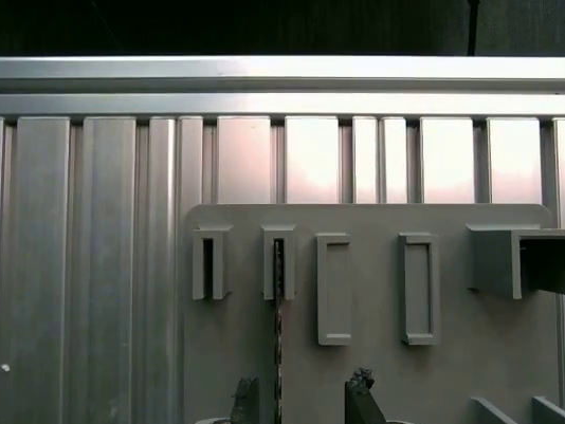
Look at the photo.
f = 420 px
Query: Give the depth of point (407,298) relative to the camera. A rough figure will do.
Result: The camera sees point (407,298) at a depth of 23 cm.
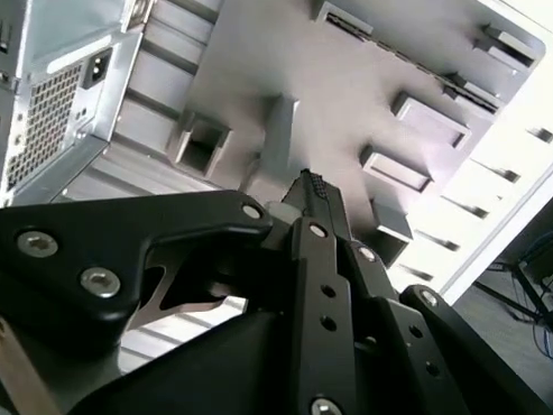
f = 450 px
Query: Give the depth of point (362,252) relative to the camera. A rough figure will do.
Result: The camera sees point (362,252) at a depth of 13 cm.
